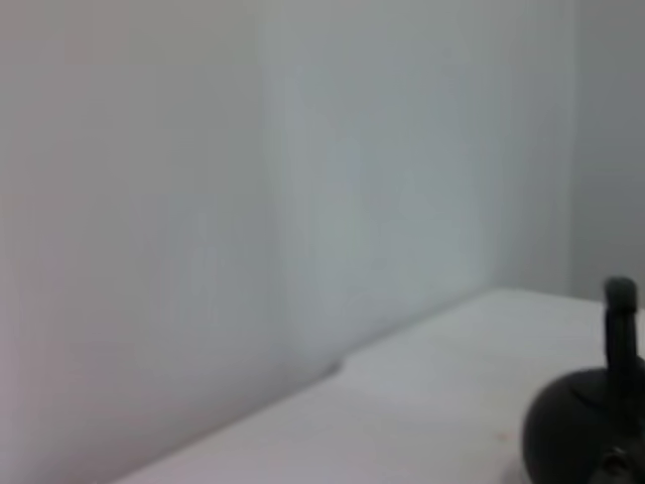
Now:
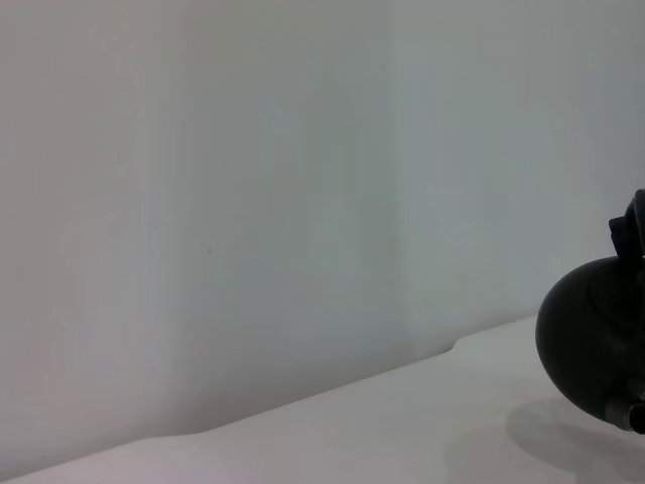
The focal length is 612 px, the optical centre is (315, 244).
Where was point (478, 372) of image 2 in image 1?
[369, 398]
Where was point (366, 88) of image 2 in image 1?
[242, 89]
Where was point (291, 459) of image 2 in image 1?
out of view
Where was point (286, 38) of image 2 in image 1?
[145, 29]
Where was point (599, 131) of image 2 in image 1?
[478, 135]
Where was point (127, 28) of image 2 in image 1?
out of view
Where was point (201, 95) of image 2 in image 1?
[35, 97]
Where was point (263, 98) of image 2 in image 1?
[118, 100]
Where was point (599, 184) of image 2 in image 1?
[478, 187]
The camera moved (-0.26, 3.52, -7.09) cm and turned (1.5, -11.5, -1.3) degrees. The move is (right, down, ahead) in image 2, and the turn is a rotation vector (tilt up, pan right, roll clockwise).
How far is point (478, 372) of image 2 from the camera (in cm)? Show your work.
Match in image 1: (369, 398)
Lens distortion: small
Without the rotation = (369, 398) rotated by (-1.5, 11.5, 1.3) degrees = (494, 424)
Parallax in y = 424 - 372 = 52 px
Pixels from centre = 424 - 244 = 180 px
Depth = (focal length * move down - pixels from centre * move ahead) / parallax = (612 * 3.52 - 180 * (-7.09)) / 52 = (2154.24 - (-1276.2)) / 52 = 3430.44 / 52 = 66.0 cm
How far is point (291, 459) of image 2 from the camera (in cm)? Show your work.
Match in image 1: out of view, so can't triangulate
Estimated depth ~ 48.7 cm
